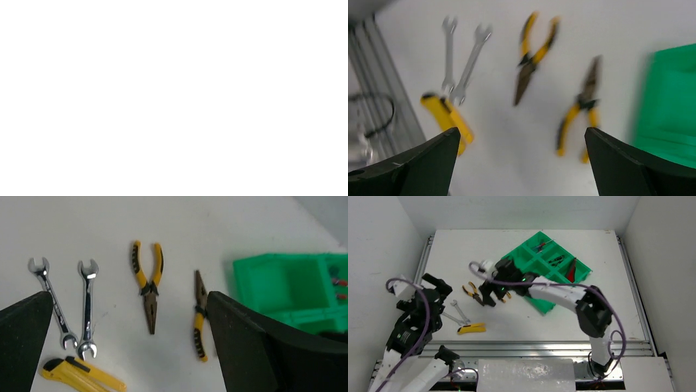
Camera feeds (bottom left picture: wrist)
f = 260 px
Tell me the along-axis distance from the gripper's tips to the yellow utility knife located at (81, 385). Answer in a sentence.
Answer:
Only counting the approach direction, the yellow utility knife located at (81, 385) is forward of the fingertip plane by 2.2 cm.
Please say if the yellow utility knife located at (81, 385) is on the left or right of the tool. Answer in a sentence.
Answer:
To grasp the yellow utility knife located at (81, 385), the jaws have to slide left.
